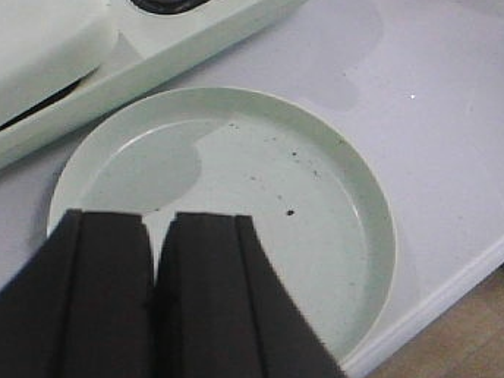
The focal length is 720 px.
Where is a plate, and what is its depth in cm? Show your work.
Location: (198, 150)
Edges: (94, 130), (394, 267)
Size in pixels = sqrt((394 - 94)^2 + (267 - 130)^2) = 330 px
True size: about 17.9 cm
Depth = focal length * true size / size in pixels = 720 * 17.9 / 330 = 39.1 cm
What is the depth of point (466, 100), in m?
0.462
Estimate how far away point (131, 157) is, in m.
0.426
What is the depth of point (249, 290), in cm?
9.4
